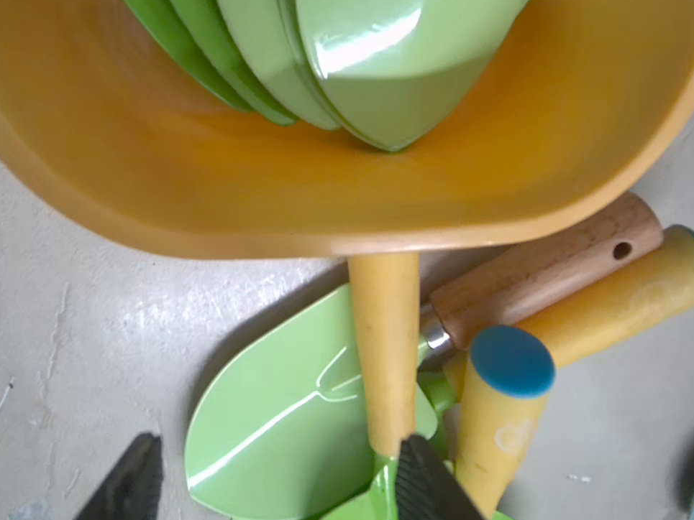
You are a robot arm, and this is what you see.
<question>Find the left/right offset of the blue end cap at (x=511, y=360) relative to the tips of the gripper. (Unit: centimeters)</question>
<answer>Best guess: 6.9 centimeters to the right.</answer>
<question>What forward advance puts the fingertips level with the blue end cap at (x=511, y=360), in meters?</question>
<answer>The blue end cap at (x=511, y=360): 0.052 meters.</answer>
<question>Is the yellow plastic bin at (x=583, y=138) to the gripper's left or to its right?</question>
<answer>My answer: right.</answer>
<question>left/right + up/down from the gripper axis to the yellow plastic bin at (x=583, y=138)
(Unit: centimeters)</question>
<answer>Go 7.5 centimeters to the right and 4.2 centimeters up.</answer>
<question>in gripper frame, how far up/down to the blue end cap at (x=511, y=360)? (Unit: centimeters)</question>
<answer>The up/down move of the end effector in its own frame that lines it up with the blue end cap at (x=511, y=360) is 2.8 centimeters down.</answer>
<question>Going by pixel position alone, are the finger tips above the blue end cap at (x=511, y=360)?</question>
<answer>No.</answer>
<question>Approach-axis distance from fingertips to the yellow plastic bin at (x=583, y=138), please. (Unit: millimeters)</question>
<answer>55 millimeters.</answer>
